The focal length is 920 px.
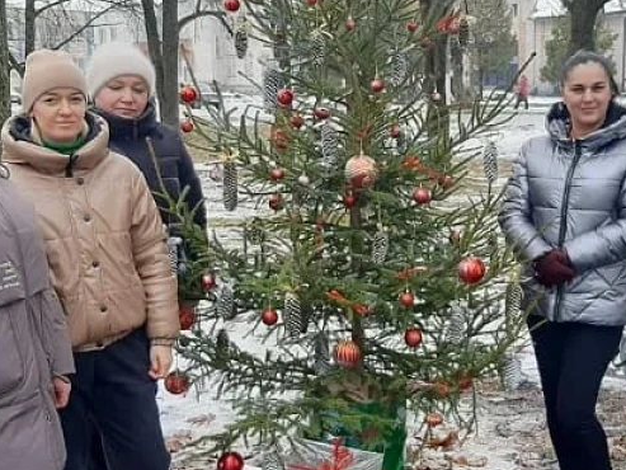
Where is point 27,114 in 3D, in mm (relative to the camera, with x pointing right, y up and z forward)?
(-985, 417, 3290)

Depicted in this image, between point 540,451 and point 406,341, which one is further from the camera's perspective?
point 540,451

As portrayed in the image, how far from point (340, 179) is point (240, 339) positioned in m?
3.34

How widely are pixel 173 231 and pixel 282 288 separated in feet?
2.18

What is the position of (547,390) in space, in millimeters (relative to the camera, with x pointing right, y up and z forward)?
(965, -640, 3723)

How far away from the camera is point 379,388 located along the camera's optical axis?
12.0ft

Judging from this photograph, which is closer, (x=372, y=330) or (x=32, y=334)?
(x=32, y=334)

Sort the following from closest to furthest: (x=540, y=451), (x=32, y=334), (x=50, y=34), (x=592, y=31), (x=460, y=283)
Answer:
(x=32, y=334) < (x=460, y=283) < (x=540, y=451) < (x=592, y=31) < (x=50, y=34)

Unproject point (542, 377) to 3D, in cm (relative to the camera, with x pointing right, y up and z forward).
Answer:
(96, -60, 377)

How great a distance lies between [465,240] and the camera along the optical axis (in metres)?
3.39

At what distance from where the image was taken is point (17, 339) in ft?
8.94

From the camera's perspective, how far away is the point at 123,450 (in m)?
3.40

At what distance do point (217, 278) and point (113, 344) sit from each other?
0.47 m

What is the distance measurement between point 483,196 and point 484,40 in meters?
0.67

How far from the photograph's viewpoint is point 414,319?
350 centimetres

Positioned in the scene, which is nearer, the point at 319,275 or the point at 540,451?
the point at 319,275

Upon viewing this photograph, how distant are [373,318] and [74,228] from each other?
3.80ft

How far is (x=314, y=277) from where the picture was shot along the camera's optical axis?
3.38m

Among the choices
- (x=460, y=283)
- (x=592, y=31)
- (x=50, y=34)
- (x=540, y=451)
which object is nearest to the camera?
(x=460, y=283)

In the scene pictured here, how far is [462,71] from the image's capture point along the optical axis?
14.1ft

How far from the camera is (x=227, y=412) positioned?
216 inches

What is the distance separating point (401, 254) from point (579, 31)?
10519 mm

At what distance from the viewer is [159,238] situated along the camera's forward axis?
11.1 ft
